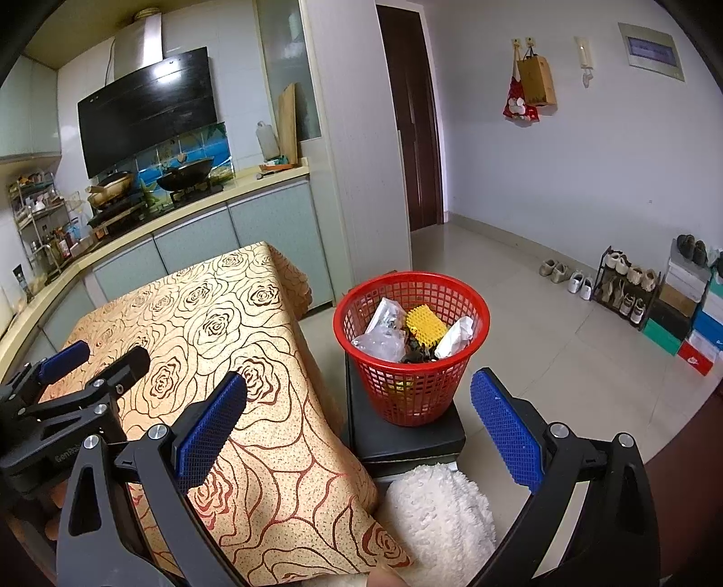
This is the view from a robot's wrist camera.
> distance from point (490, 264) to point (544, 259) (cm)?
About 45.2 cm apart.
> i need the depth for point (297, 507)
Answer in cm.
I'd say 16.6 cm.
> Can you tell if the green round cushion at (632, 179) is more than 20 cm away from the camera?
I can't spot any green round cushion.
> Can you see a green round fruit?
nope
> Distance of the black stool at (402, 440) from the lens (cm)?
Estimated at 38.6 cm.
